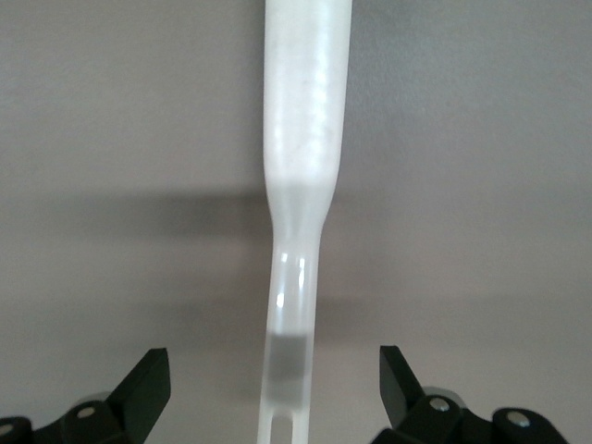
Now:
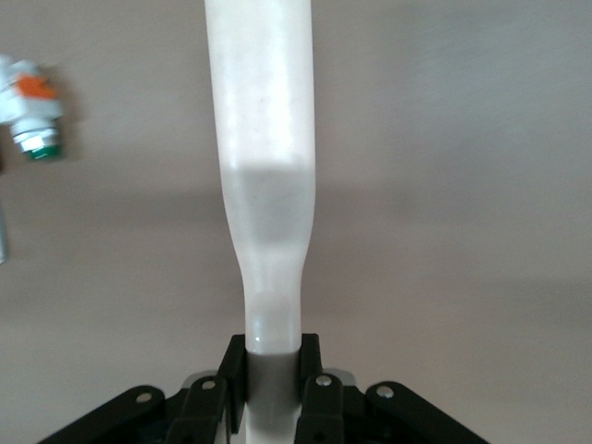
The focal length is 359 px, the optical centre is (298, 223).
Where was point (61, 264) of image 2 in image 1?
out of view
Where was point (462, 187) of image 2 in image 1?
[71, 136]
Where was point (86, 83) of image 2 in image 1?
out of view
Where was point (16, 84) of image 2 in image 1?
out of view
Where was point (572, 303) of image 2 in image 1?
[210, 275]
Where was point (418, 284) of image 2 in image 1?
[43, 257]
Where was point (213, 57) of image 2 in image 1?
moved
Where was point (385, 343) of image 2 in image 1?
[18, 333]
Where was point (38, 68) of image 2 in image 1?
out of view
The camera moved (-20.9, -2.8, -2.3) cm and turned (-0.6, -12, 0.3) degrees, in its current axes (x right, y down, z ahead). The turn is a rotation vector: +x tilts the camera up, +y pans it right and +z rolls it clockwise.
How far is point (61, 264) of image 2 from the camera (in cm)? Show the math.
Same point in image 1: out of view, so can't triangulate
Depth by eye ~ 35.8 cm
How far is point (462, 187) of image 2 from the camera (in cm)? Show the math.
Same point in image 1: (71, 136)
Lens distortion: small
Without the rotation = (71, 136) rotated by (0.6, 12, -0.3) degrees = (164, 142)
Disparity in x = 164 - 462 = -298 px
Pixels from centre = 164 - 298 = -134 px
Depth = (focal length * move right - pixels from centre * move ahead) / disparity = (359 * (-20.9) - (-134) * (-2.3)) / (-298) = (-7503.1 - 308.2) / (-298) = -7811.3 / (-298) = 26.2 cm
